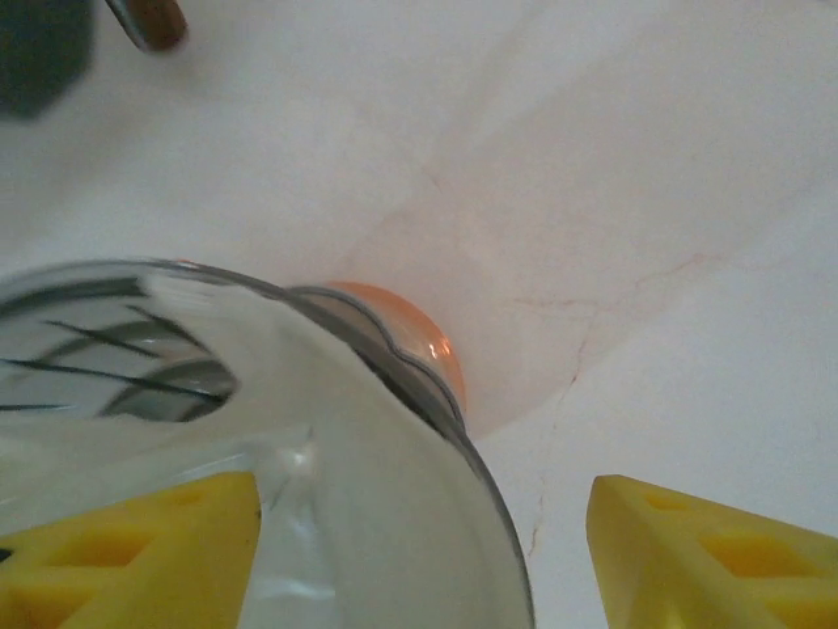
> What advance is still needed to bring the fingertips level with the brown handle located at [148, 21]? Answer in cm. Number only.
14.0
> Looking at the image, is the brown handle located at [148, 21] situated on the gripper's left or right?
left
